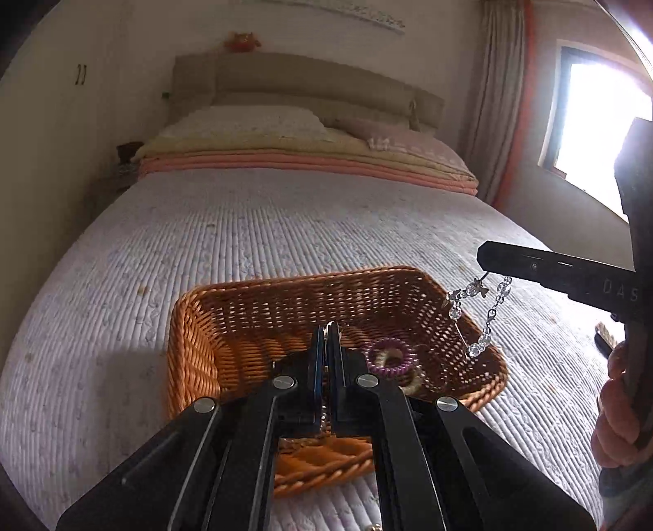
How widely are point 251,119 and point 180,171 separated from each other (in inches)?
14.48

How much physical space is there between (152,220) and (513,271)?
23.33 inches

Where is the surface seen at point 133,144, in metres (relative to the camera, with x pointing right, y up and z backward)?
(-1.311, 0.829, -1.199)

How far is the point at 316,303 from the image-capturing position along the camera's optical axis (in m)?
0.27

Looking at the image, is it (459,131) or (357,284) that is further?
(459,131)

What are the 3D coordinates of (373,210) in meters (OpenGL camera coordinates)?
(0.128, 0.151, -0.676)

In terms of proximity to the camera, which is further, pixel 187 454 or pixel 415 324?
pixel 415 324

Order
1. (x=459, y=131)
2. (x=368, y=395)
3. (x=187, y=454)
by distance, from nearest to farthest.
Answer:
(x=187, y=454), (x=368, y=395), (x=459, y=131)

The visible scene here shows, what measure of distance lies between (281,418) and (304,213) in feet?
1.77

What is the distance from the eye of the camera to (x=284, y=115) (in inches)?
37.93

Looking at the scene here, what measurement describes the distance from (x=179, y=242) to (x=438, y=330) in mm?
428

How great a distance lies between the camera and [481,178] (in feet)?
5.62

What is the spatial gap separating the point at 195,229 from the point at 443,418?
1.621ft

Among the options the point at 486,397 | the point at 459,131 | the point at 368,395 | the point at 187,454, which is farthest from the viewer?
the point at 459,131

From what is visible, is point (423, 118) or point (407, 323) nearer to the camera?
point (407, 323)

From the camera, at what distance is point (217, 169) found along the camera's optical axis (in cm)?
84.0

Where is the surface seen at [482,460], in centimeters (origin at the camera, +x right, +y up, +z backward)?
(4.2, -5.2, -4.3)

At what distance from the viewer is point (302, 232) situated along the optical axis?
0.49 m

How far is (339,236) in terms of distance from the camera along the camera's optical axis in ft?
1.66

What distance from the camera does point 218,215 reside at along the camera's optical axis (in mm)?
503

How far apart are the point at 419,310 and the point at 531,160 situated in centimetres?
192.6

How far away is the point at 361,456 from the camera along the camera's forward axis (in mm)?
120

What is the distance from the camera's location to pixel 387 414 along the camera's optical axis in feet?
0.20
